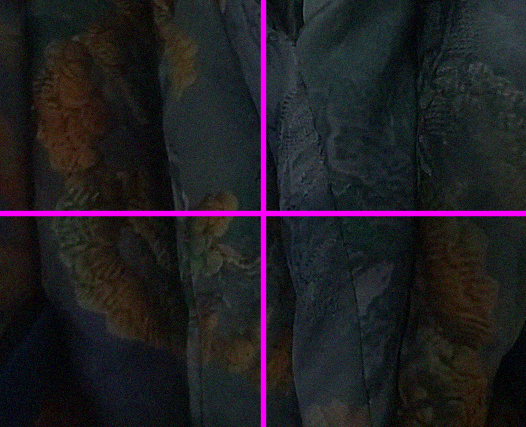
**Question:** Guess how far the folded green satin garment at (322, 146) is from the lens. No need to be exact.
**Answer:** 7 centimetres from the camera.

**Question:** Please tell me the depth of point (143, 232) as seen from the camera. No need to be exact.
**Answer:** About 9 centimetres from the camera.

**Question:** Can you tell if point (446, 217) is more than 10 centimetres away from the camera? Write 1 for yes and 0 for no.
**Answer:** 0

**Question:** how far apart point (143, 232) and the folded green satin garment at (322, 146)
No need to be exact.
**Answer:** It's about 4 centimetres.

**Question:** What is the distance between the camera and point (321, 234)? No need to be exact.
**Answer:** Close to 8 centimetres.

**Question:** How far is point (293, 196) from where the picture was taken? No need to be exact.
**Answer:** The camera is 8 centimetres from point (293, 196).

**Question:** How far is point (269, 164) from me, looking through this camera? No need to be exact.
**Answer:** Around 8 centimetres.

